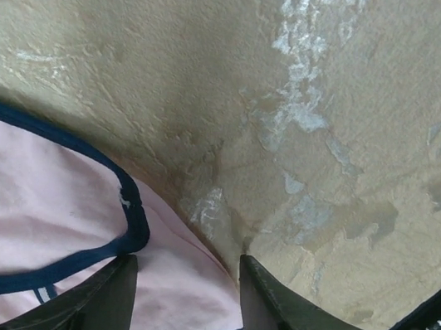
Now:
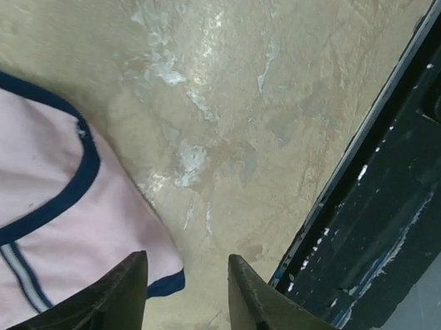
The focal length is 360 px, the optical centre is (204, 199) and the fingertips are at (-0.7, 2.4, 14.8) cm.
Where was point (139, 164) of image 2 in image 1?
[247, 217]
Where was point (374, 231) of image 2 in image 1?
out of view
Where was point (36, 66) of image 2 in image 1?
[141, 101]
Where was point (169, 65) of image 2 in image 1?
[310, 107]
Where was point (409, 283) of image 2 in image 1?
out of view
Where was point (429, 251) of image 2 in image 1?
out of view
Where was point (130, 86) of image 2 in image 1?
[254, 129]
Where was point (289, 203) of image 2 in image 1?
[423, 272]
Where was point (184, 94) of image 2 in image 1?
[322, 143]
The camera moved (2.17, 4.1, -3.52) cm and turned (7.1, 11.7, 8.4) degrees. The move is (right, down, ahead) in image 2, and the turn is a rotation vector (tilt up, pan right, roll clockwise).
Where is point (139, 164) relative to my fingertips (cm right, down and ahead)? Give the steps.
Match in image 1: (247, 217)
Lens distortion: small
Corrected for the turn = (247, 217) rotated by (-7.1, -11.7, -8.4) degrees = (179, 261)
Shift in y = 261 - 164 = 97 px
Pixels from centre = 261 - 199 = 62 px
Depth = (focal length * move down - pixels from centre * move ahead) / shift = (360 * 4.1 - 62 * (-3.52)) / 97 = (1476 - (-218.24)) / 97 = 1694.24 / 97 = 17.5 cm
Right of the camera = (x - centre x) * depth / focal length = (139 - 204) * 17.5 / 360 = -3.2 cm
Down from the camera = (y - centre y) * depth / focal length = (164 - 199) * 17.5 / 360 = -1.7 cm
Offset = (right, down, depth) - fingertips = (-3.2, -1.7, 17.5) - (-0.7, 2.4, 14.8) = (-2.5, -4.1, 2.7) cm
Between the fingers? no
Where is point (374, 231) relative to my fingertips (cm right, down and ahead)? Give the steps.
Match in image 1: out of view, so can't triangulate
Depth: about 24.1 cm
Right of the camera = (x - centre x) * depth / focal length = (374 - 204) * 24.1 / 360 = 11.4 cm
Down from the camera = (y - centre y) * depth / focal length = (231 - 199) * 24.1 / 360 = 2.1 cm
Offset = (right, down, depth) - fingertips = (11.4, 2.1, 24.1) - (-0.7, 2.4, 14.8) = (12.1, -0.3, 9.3) cm
Between the fingers? no
